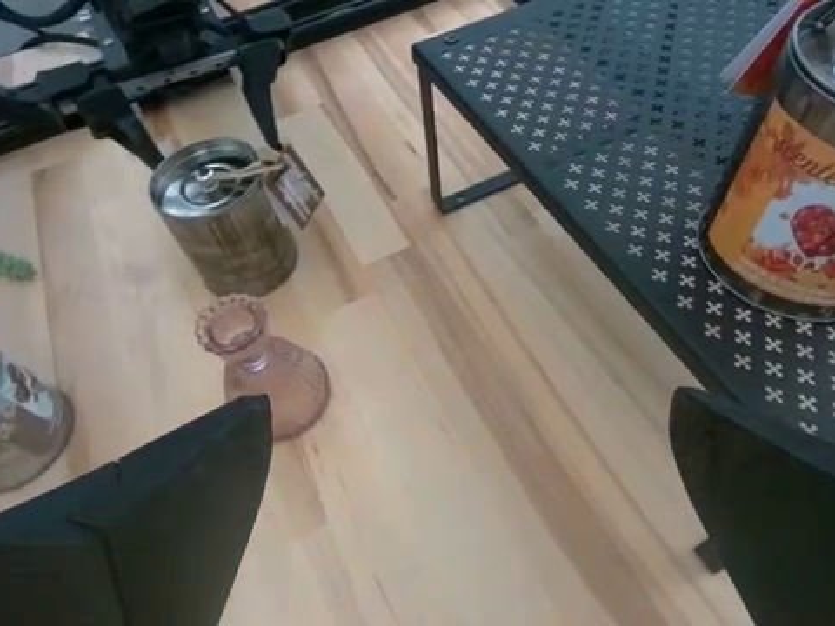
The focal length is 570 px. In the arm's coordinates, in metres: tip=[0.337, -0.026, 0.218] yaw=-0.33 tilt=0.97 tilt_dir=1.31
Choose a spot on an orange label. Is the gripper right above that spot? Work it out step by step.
Orange label: at (832, 218)
Going straight down, the gripper lands at: (486, 598)
Error right in the image: about 0.120 m
Error up in the image: about 0.084 m
Image right, in the arm's axes = (cos(yaw), sin(yaw)) = (cos(-0.33), sin(-0.33)) = (0.946, -0.324)
Image up, in the arm's axes = (-sin(yaw), cos(yaw)) = (0.324, 0.946)
Move = error right * image right + error up * image up = 0.120 * (0.946, -0.324) + 0.084 * (0.324, 0.946) = (0.141, 0.041) m
Target = tip + move = (0.337, -0.026) + (0.141, 0.041) = (0.478, 0.015) m
Distance to move = sqrt(0.141^2 + 0.041^2) = 0.147 m
Lined up (within 0.02 m)? 0.147 >= 0.02, so no
